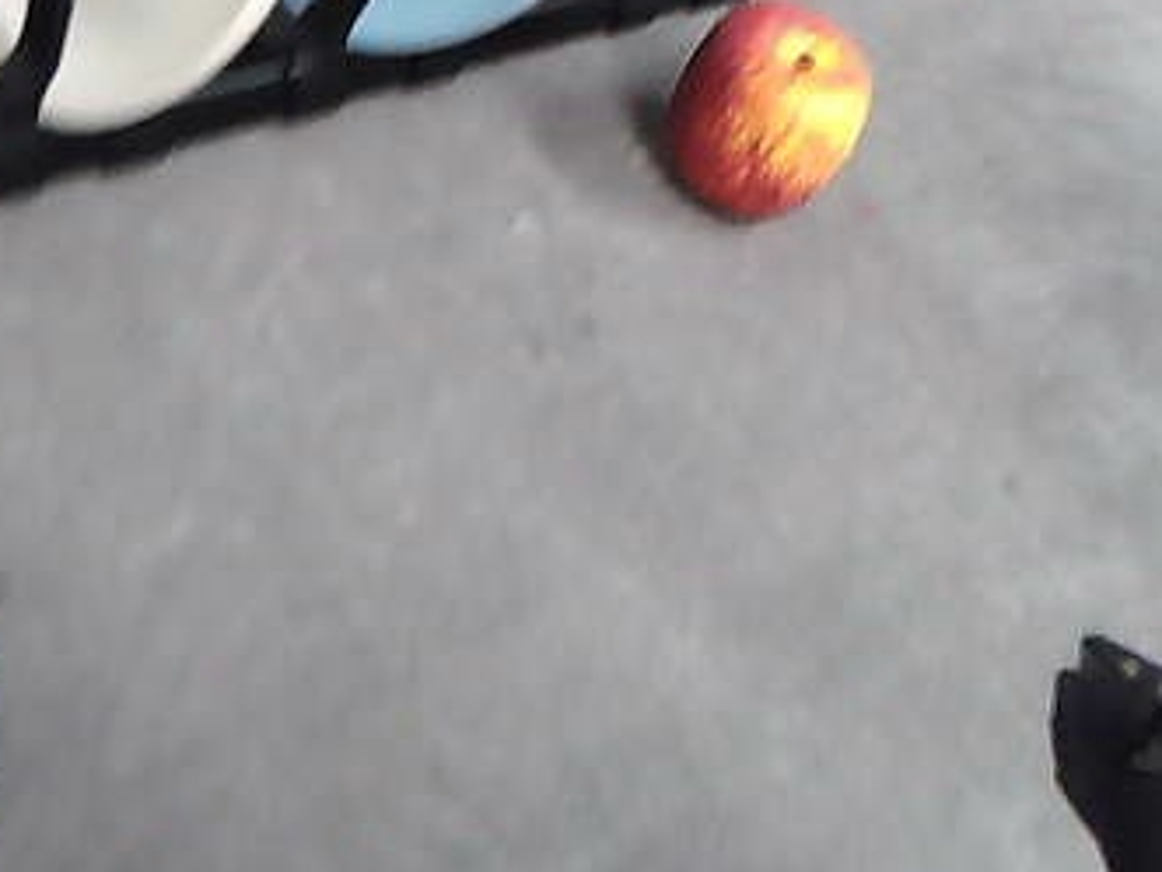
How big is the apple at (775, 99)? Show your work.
Actual size ~ 8.1 cm
Endpoints: (707, 203), (829, 20)
Size in pixels = sqrt((829 - 707)**2 + (203 - 20)**2) = 220 px
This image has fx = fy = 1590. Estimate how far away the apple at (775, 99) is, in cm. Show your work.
Depth = focal length * actual size / size in pixels = 1590 * 8.1 / 220 = 58.5 cm
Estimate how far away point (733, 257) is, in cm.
60.3
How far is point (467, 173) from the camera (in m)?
0.578
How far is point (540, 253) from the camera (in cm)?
56.5
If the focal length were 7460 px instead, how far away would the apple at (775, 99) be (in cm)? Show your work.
Depth = focal length * actual size / size in pixels = 7460 * 8.1 / 220 = 274.7 cm
